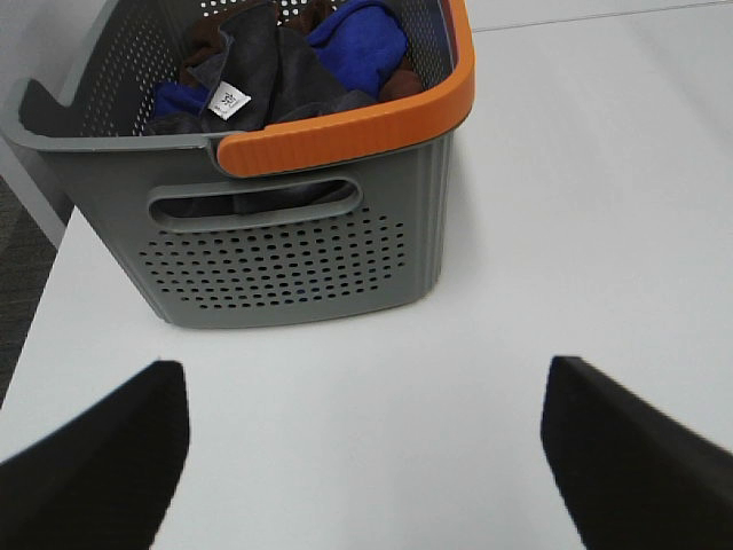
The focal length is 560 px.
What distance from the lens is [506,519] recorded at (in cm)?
33.5

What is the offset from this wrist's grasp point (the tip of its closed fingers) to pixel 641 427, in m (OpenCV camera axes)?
(0.043, -0.004, -0.033)

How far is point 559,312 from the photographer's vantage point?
0.42 meters

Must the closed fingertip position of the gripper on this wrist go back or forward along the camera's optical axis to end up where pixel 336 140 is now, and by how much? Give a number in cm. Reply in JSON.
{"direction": "forward", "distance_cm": 16.7}

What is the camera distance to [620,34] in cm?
67.1

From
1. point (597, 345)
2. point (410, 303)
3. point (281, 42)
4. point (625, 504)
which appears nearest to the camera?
point (625, 504)

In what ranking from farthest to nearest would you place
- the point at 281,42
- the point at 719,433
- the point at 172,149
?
the point at 281,42, the point at 719,433, the point at 172,149

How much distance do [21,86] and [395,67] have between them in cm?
31.1

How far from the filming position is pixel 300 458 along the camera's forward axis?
367 mm

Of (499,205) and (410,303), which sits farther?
(499,205)

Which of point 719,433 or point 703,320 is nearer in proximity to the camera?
point 719,433

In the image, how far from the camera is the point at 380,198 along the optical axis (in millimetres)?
335

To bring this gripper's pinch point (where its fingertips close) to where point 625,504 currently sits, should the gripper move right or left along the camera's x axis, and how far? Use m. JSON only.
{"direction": "right", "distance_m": 0.041}

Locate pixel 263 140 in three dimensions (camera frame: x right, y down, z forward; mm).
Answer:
(-50, -55, 282)

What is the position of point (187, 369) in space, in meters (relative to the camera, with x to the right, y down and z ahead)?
(-0.130, 0.088, 0.417)

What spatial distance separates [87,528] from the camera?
0.261 feet

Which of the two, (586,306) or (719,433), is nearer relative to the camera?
(719,433)

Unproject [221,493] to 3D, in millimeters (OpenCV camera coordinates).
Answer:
(-90, 153, 357)

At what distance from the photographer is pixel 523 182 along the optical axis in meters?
0.52

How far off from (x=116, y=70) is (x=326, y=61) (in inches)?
7.18

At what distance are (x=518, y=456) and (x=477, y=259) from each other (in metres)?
0.16

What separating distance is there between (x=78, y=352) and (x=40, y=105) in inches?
7.52

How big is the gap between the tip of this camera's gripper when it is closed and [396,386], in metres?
0.28

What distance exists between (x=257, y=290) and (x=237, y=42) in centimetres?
21.9

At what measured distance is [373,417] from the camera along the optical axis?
0.38 meters

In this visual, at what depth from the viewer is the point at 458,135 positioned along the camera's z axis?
0.57 metres

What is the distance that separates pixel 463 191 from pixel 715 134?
250mm
